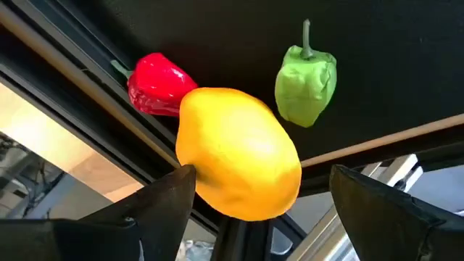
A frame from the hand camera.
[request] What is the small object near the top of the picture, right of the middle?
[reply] It is a green pepper with a stem.
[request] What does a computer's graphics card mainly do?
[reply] It processes and produces the images shown on the screen.
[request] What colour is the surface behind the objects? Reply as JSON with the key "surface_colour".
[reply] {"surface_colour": "black"}
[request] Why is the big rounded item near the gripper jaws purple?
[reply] It isn't purple; it's yellow-orange.
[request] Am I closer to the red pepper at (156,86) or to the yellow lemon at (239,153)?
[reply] yellow lemon
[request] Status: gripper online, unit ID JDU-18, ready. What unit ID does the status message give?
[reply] The unit ID is JDU-18.
